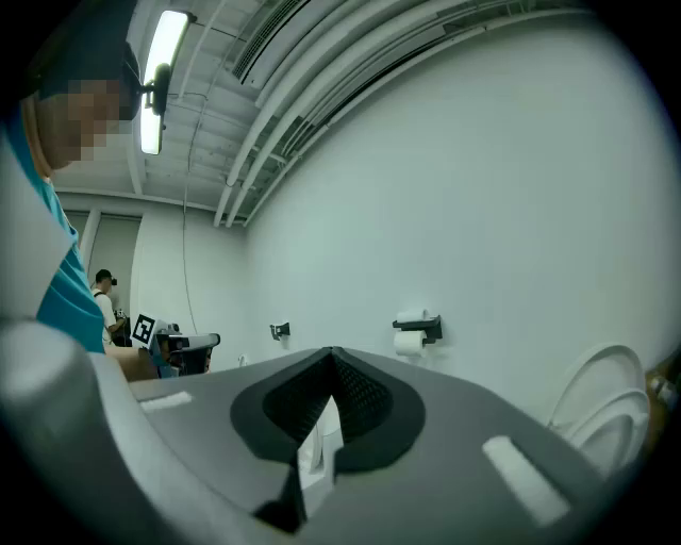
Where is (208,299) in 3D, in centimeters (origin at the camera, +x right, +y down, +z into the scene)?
(-162.7, 36.3, 165.1)

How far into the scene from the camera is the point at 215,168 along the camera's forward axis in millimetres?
1436

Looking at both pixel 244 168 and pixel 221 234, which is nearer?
pixel 244 168

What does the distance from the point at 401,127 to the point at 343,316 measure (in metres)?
1.109

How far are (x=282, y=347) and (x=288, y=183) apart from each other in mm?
1563

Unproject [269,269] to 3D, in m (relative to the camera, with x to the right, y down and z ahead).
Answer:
(-0.708, -0.005, 1.557)

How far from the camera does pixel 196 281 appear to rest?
1.605m

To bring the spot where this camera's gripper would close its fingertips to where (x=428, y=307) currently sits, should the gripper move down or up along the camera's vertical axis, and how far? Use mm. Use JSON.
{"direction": "down", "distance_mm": 93}

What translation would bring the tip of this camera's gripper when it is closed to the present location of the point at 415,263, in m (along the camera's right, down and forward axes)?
(0.324, -0.082, 0.527)

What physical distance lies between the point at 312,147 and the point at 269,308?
1582 mm

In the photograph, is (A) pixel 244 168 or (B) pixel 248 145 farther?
(A) pixel 244 168

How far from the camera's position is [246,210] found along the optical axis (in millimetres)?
2100

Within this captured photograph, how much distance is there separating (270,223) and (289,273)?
72.8cm

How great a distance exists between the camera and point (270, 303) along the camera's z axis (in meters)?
1.511

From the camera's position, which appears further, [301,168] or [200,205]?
[200,205]

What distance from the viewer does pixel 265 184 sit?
1940 millimetres

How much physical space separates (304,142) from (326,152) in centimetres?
27.0

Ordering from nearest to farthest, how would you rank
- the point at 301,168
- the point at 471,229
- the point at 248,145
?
the point at 471,229 → the point at 248,145 → the point at 301,168

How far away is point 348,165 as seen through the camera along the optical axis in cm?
92.1

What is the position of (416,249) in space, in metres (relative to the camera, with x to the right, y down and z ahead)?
(0.323, -0.087, 0.634)

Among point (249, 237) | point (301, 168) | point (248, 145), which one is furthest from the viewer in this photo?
point (249, 237)

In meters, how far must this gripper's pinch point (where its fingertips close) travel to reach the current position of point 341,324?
0.818

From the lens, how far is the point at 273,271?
1486mm

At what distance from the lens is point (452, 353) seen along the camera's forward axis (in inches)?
19.61

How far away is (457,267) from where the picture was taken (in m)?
0.521

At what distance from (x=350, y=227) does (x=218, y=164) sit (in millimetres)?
1856

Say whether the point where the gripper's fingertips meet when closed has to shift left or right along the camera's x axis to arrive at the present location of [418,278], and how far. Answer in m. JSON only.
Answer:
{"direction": "right", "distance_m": 0.332}
